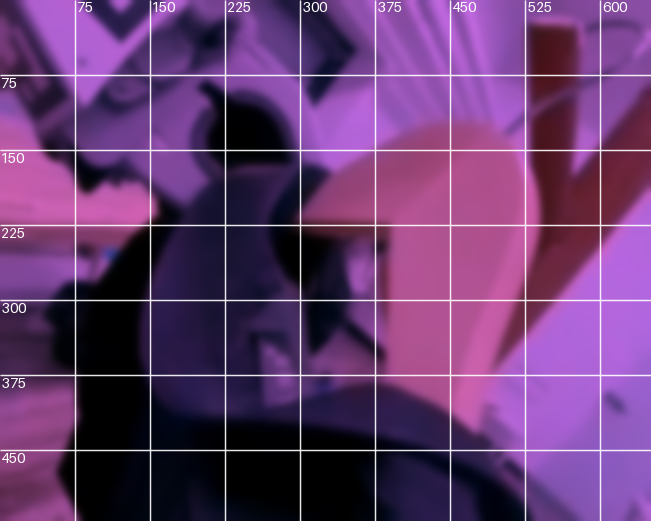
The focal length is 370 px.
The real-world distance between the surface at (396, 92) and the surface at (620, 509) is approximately 3.47 meters.
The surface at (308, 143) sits 0.22 meters from the camera.
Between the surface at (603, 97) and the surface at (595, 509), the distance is 3.20 meters.
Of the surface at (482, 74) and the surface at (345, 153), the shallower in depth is the surface at (482, 74).
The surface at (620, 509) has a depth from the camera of 1.72 meters.
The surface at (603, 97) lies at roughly 2.37 meters from the camera.
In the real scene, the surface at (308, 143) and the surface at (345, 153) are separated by 2.50 meters, point to point.
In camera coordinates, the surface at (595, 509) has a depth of 1.82 meters.
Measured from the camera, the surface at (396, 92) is 2.59 meters away.
